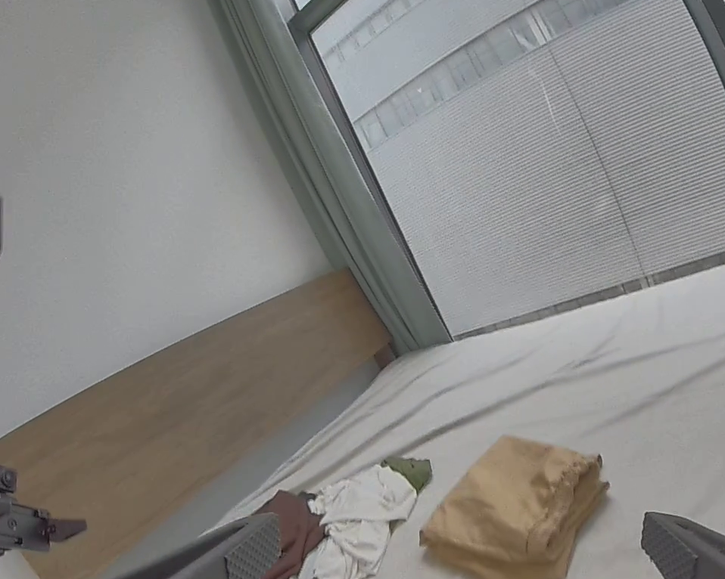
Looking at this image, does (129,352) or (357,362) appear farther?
(357,362)

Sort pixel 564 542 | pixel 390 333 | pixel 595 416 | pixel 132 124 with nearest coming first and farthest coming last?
pixel 564 542
pixel 595 416
pixel 132 124
pixel 390 333

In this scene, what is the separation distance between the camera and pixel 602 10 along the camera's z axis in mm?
992

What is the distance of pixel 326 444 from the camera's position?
3.733 ft

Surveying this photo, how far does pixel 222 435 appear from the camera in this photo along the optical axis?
1.141m

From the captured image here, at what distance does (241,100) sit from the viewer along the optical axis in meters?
1.720

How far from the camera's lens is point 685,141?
37.56 inches

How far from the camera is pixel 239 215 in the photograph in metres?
1.548

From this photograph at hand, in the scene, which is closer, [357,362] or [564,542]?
[564,542]

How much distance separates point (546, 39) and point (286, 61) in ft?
3.407

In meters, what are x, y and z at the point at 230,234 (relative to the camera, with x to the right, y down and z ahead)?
(-0.500, -0.206, 1.496)

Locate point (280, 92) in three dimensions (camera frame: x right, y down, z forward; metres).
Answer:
(-0.374, -0.834, 1.629)

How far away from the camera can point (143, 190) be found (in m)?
1.310

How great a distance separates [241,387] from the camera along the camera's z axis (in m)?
1.247

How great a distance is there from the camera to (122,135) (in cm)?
129.8

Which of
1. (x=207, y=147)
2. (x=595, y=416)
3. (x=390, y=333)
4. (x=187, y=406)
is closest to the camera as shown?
(x=595, y=416)

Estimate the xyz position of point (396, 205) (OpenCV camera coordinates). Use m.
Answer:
(0.143, -0.368, 1.713)

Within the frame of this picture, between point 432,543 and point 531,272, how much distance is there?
115.1cm

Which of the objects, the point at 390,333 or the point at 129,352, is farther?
the point at 390,333

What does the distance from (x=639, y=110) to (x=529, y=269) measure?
0.699m

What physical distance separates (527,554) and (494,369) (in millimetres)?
725

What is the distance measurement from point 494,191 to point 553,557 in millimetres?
1304

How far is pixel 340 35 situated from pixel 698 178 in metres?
1.577
